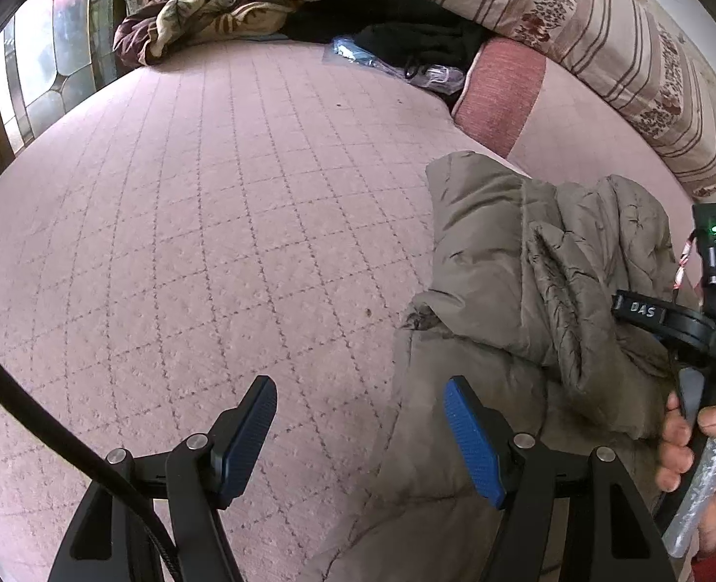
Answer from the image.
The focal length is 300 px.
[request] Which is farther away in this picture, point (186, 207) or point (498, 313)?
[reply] Point (186, 207).
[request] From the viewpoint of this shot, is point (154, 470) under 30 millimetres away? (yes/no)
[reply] No.
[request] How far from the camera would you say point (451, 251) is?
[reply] 186 millimetres.
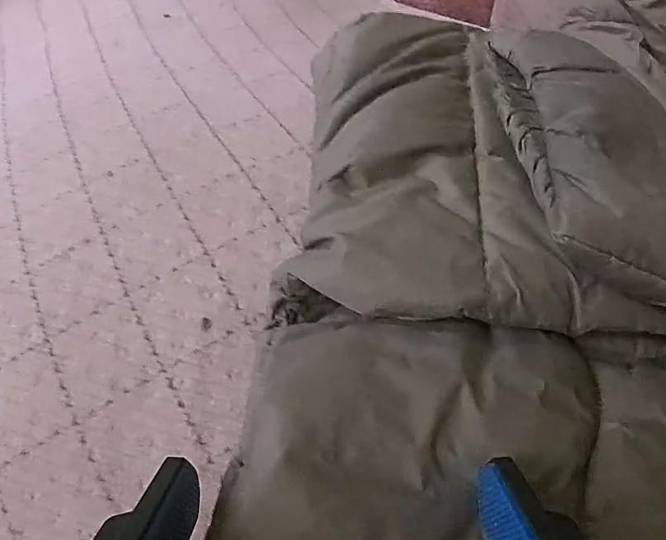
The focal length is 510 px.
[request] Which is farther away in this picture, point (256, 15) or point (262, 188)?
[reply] Point (256, 15).
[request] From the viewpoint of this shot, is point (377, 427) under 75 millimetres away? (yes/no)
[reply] No.
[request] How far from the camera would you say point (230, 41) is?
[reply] 316 millimetres.
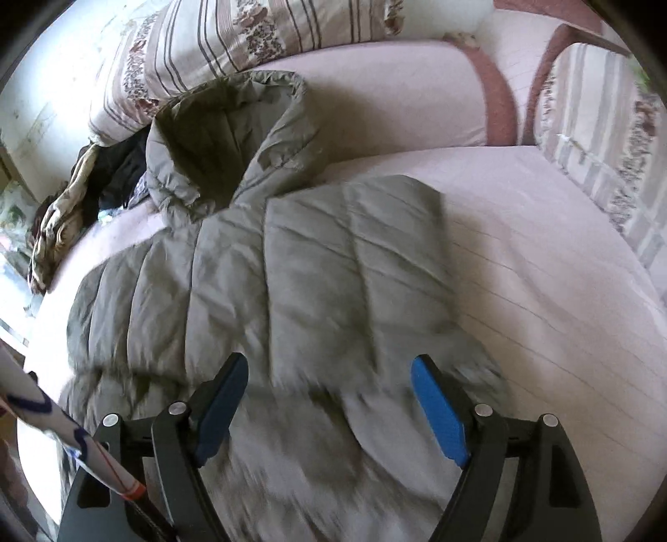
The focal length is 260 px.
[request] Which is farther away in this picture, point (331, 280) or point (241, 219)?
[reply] Point (241, 219).
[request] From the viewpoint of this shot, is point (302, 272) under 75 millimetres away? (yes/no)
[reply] No.
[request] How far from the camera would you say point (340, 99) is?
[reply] 363 millimetres.
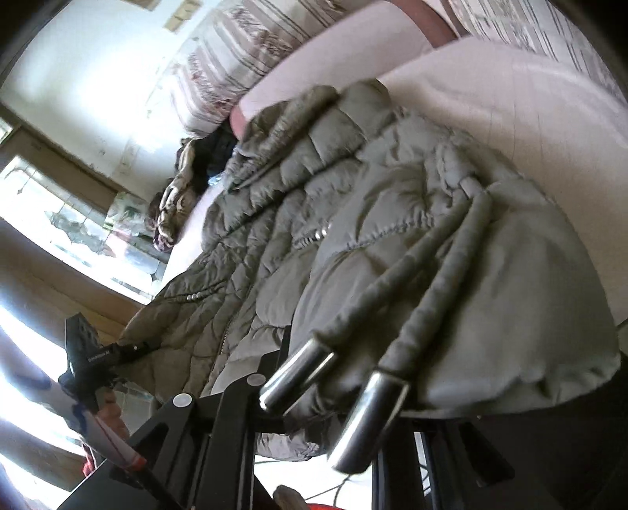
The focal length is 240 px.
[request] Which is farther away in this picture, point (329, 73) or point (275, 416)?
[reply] Point (329, 73).
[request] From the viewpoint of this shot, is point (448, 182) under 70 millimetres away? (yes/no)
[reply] No.
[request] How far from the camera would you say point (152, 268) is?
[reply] 1213 millimetres.
